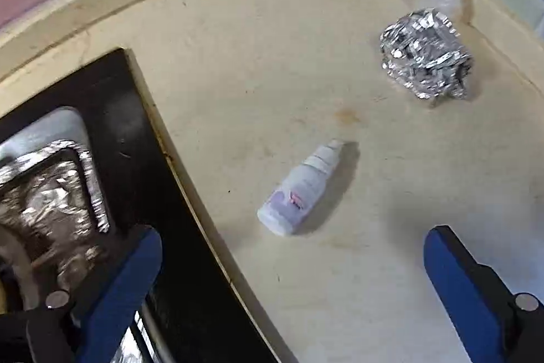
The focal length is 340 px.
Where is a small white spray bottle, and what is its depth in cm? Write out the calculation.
Location: (304, 188)
Edges: (269, 230), (343, 141)
Apparent span = sqrt((343 - 269)^2 + (230 - 141)^2) = 116 px
Actual span ≈ 7.6 cm
Depth = focal length * actual span / apparent span = 340 * 7.6 / 116 = 22.3 cm
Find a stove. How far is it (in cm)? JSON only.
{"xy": [157, 149], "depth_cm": 22.7}
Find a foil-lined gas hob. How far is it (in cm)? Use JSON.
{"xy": [13, 204], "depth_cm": 18.4}
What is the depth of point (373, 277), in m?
0.193
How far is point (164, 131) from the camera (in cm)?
23.9
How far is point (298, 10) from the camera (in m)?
0.306
